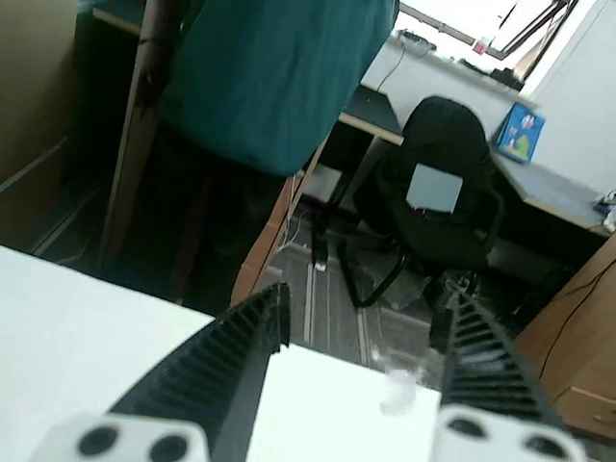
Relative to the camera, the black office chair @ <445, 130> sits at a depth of 228 cm.
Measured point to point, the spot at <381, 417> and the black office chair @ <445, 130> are 196 cm apart.
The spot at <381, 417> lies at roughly 58 cm from the camera.
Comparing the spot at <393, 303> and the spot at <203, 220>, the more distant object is the spot at <393, 303>.
